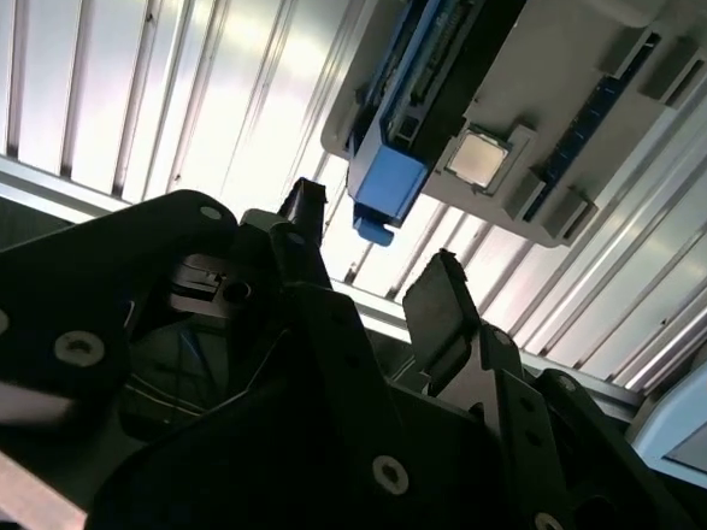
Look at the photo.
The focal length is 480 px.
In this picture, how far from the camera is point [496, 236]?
roughly 15.4 inches

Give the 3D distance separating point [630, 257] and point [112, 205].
roughly 16.8 inches

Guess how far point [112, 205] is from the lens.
roughly 14.8 inches

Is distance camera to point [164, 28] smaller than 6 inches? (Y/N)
N

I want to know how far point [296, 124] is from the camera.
roughly 13.6 inches

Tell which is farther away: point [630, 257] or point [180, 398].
point [180, 398]

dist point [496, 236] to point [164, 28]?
roughly 11.3 inches

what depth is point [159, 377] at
roughly 61.5 inches

